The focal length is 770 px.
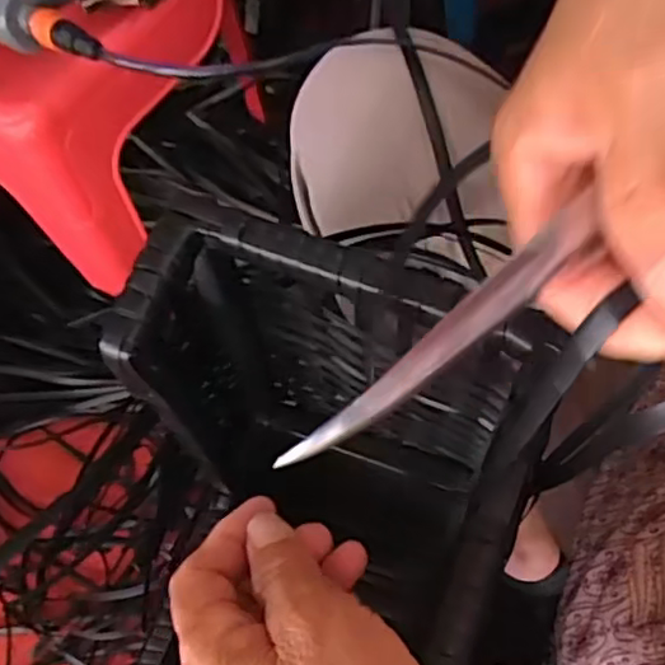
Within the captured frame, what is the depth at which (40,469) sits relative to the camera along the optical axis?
0.923 metres

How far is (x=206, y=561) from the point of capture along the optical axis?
0.275m

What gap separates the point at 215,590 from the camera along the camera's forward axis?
26.1 centimetres

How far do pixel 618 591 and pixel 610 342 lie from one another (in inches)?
6.23

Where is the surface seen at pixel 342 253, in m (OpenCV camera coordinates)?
(0.006, -0.031, 0.351)

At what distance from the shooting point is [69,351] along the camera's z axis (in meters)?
0.902

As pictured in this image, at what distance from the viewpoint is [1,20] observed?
683mm

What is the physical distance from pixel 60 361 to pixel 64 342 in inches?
0.87

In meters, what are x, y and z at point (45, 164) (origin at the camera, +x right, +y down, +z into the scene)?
(-0.248, -0.137, 0.734)

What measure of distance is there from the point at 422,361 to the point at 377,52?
321 millimetres

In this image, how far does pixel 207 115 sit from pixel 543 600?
2.370 feet

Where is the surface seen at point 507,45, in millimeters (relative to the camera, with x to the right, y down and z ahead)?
(252, -391, 1153)

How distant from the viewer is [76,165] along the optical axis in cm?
74.5

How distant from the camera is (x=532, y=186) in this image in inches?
8.54

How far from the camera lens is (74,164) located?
0.743 m

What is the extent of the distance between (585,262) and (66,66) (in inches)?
23.44

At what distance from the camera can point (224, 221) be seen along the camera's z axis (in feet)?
1.163
